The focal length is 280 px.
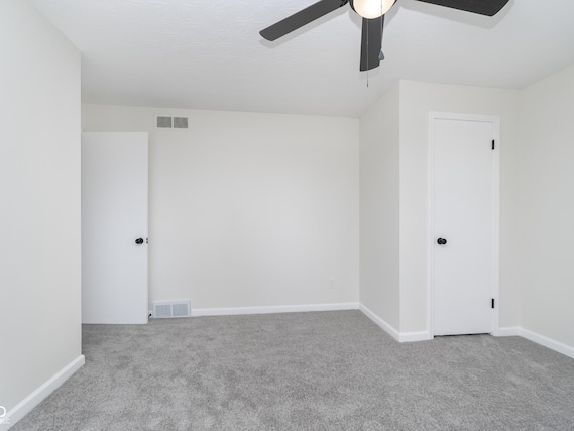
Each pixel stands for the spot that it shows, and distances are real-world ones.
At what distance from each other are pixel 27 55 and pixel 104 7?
0.55 metres

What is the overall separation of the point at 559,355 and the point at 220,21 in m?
3.83

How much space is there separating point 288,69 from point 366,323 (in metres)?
2.78

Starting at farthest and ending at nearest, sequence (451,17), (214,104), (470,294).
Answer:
(214,104) > (470,294) > (451,17)

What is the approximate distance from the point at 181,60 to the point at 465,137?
110 inches

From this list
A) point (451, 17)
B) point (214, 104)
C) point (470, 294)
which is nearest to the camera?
point (451, 17)

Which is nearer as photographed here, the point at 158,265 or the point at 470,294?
the point at 470,294

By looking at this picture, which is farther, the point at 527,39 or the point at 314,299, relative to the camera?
the point at 314,299

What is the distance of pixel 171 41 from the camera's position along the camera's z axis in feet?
6.99

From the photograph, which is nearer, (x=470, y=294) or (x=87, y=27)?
(x=87, y=27)

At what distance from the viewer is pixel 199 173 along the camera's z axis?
11.5 feet

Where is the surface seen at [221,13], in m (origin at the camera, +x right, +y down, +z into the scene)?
(-0.43, -1.31, 1.83)

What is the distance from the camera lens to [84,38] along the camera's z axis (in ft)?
6.93

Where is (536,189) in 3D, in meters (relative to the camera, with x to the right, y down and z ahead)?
(2.44, -0.26, 2.70)

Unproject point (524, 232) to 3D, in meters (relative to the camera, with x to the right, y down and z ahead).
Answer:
(2.43, 0.18, 2.84)

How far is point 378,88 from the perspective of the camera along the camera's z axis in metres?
2.90

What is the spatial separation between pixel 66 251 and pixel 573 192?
4.14m

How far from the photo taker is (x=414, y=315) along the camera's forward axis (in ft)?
8.98

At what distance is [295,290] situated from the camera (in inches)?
143

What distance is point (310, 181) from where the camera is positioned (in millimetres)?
3697

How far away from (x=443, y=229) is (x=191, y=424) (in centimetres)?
265

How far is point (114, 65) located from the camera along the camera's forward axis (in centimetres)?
247

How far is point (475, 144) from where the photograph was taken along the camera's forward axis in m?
2.82
